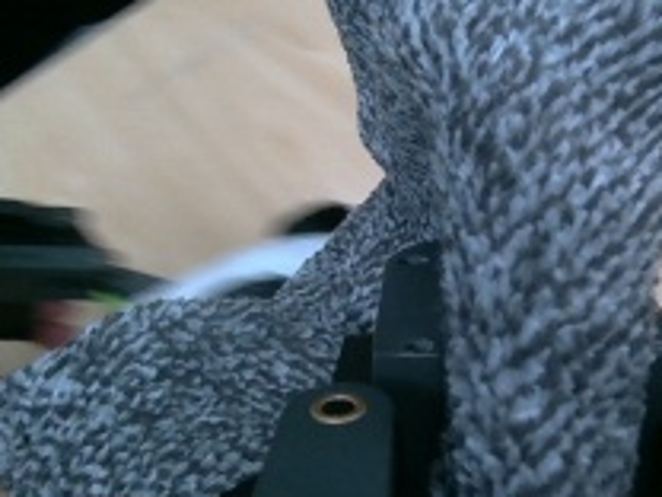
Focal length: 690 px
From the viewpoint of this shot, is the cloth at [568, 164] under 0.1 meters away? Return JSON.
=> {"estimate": true}
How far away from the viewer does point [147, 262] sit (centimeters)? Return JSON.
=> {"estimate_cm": 35.5}
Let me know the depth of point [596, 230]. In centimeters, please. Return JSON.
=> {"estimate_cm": 6.9}
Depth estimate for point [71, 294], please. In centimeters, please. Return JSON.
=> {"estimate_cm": 27.1}
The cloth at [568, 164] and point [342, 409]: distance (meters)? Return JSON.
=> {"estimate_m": 0.036}
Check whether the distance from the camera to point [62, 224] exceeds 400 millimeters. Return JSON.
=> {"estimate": false}
